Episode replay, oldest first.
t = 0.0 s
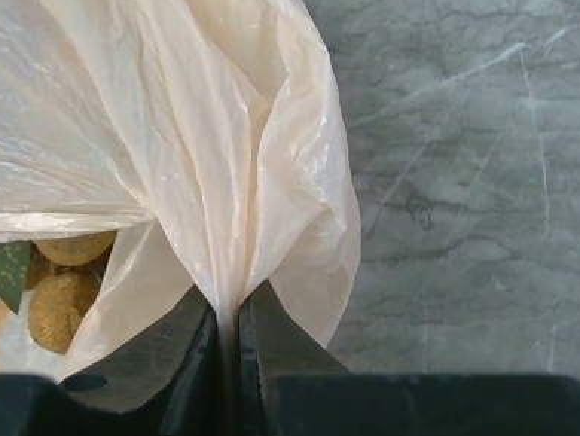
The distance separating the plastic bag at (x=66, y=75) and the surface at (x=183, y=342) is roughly 97 mm.
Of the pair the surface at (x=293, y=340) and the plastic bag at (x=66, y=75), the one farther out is the plastic bag at (x=66, y=75).
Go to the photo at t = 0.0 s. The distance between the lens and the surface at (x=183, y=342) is 92 mm.
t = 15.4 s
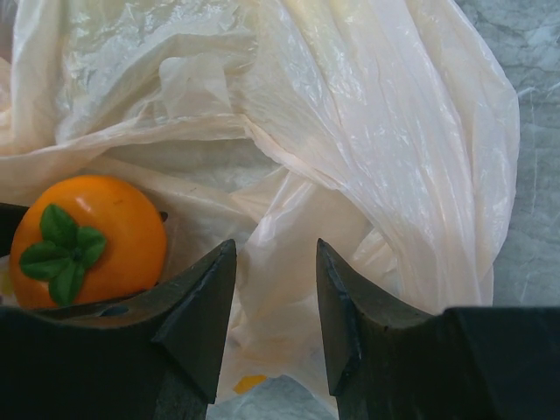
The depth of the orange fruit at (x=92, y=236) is 170 mm.
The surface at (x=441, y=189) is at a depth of 146 mm.
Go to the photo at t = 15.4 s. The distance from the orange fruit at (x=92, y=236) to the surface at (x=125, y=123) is 60 mm.
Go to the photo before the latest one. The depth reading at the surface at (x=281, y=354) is 88 mm.
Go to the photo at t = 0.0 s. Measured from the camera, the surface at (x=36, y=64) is 156 mm away.
